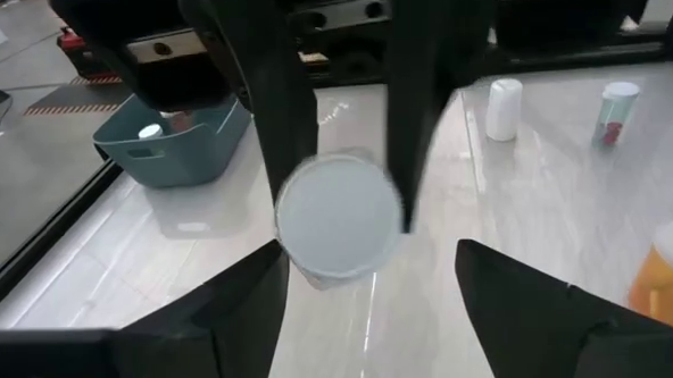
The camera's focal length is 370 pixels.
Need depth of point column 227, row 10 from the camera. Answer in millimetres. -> 100 millimetres
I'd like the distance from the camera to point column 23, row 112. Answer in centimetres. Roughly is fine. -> 312 centimetres
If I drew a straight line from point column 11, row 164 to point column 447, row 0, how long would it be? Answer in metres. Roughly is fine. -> 3.30 metres
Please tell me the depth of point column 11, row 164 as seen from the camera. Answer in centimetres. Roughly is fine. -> 251 centimetres
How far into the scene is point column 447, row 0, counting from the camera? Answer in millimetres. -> 93 millimetres
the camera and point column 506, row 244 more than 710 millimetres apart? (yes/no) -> No
